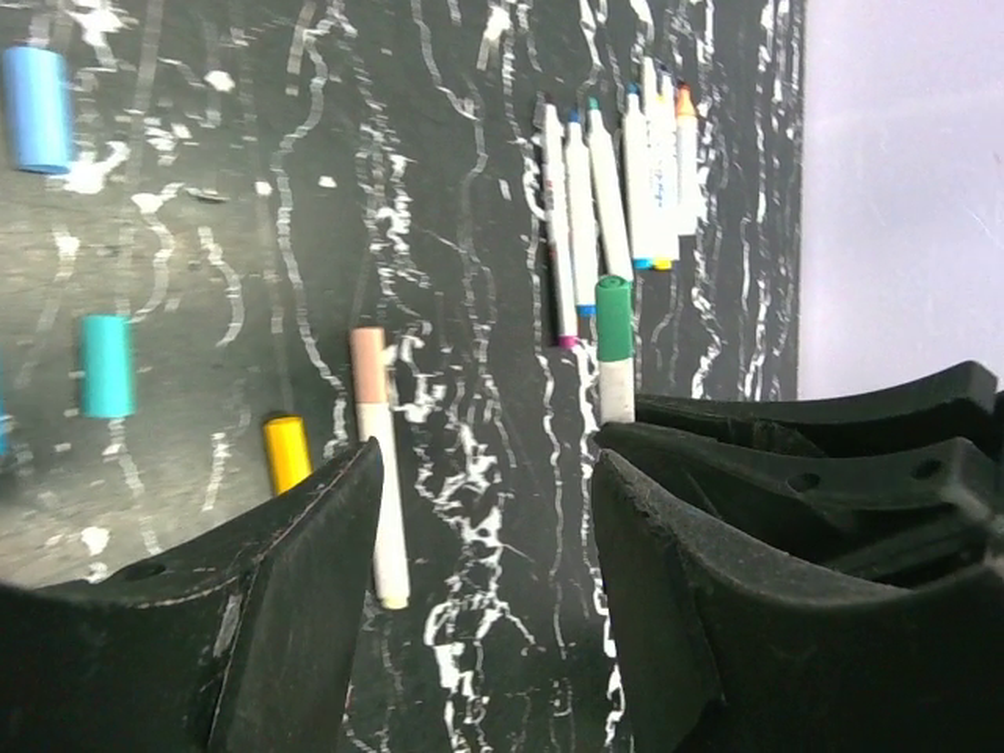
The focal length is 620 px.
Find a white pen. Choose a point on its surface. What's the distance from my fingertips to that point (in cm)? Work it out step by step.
Where the fingertips would meet: pixel (483, 459), depth ≈ 14.9 cm
White pen: pixel (576, 156), depth ≈ 33.6 cm
Forward = object depth - fingertip depth = 33.6 - 14.9 = 18.7 cm
Right of the fingertips ≈ 4.9 cm
Down from the fingertips ≈ -14.2 cm
Straight-line distance = sqrt(forward^2 + right^2 + down^2) = sqrt(18.7^2 + 4.9^2 + (-14.2)^2) = 24.0 cm
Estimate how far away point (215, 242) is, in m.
0.207
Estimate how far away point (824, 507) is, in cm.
17.9
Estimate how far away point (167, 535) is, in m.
0.204
